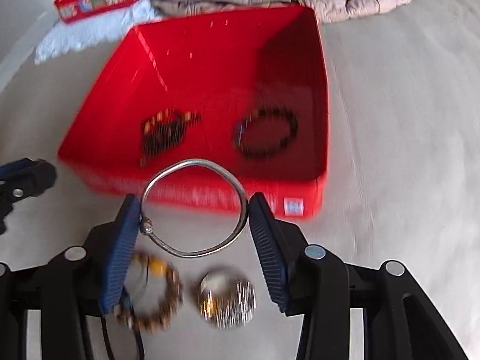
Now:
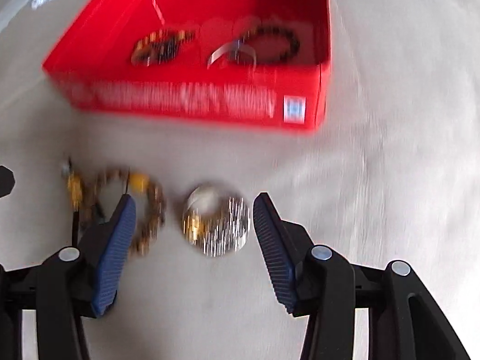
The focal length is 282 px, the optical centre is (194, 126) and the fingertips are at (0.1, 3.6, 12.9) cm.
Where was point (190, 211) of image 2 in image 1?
[204, 292]
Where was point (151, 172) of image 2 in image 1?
[169, 259]
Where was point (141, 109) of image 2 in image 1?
[155, 198]
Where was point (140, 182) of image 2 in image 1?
[160, 267]
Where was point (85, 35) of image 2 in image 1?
[94, 117]
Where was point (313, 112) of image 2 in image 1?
[310, 207]
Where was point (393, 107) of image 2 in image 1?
[384, 186]
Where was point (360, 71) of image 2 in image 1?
[355, 148]
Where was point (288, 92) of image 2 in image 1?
[288, 195]
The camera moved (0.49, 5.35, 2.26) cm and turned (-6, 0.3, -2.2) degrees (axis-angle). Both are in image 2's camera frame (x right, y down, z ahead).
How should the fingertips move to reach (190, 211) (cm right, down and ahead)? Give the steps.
In image 1: (204, 292)
Lens distortion: too large to triangulate
Depth ~ 19.2 cm
Right of the camera ~ -0.3 cm
Down from the camera ~ 6.0 cm
From the fingertips = (right, down, depth) - fingertips = (-0.3, 6.0, 19.2) - (0.1, 3.6, 12.9) = (-0.4, 2.4, 6.3) cm
Between the fingers? no
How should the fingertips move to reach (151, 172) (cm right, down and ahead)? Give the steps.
In image 1: (169, 259)
Lens distortion: too large to triangulate
Depth ~ 22.0 cm
Right of the camera = (x - centre x) * depth / focal length = (151 - 194) * 22.0 / 282 = -3.4 cm
Down from the camera = (y - centre y) * depth / focal length = (172 - 126) * 22.0 / 282 = 3.6 cm
From the fingertips = (right, down, depth) - fingertips = (-3.4, 3.6, 22.0) - (0.1, 3.6, 12.9) = (-3.5, 0.0, 9.1) cm
Between the fingers? no
